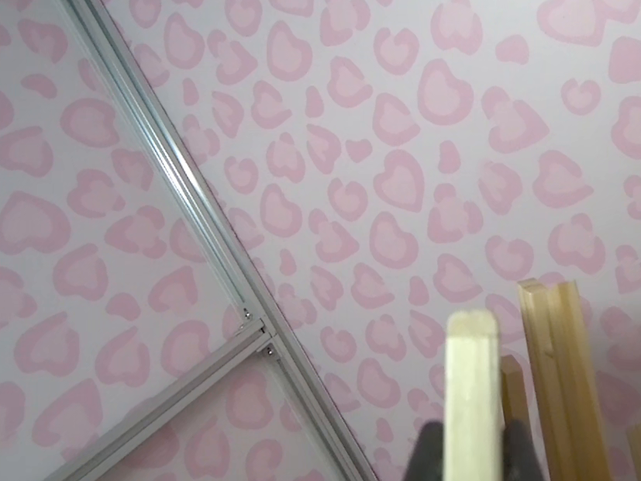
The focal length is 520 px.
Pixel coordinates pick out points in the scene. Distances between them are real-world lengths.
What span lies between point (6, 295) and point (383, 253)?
15.88 inches

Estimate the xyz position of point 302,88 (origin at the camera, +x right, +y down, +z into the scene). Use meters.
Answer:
(-0.021, -0.184, 0.683)

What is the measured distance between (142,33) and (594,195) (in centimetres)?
66.2

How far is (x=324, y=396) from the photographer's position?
82.9 cm

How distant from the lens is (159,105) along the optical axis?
2.727ft

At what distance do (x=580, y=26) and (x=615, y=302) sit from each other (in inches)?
11.01

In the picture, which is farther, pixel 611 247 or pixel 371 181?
pixel 371 181

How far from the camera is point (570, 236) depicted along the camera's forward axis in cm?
53.0

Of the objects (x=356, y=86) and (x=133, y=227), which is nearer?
(x=356, y=86)

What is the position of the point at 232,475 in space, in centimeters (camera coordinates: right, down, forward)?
(-9.5, 26.6, 75.5)

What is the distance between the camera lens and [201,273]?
819 millimetres

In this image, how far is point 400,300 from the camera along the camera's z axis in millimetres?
700

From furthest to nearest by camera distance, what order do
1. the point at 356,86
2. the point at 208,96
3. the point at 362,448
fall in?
the point at 362,448
the point at 208,96
the point at 356,86

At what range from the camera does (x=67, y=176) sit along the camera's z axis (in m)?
0.758

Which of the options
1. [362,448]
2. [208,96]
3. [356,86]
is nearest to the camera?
[356,86]

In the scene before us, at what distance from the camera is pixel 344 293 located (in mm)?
754

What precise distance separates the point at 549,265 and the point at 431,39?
0.275m

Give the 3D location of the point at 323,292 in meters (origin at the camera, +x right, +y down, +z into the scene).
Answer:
(0.011, 0.065, 0.775)

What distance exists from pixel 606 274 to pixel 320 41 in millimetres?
427

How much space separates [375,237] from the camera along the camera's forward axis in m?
0.690

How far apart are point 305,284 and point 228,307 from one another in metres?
0.115

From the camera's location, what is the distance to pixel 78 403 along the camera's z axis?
68.8 cm

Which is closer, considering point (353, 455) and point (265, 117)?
point (265, 117)
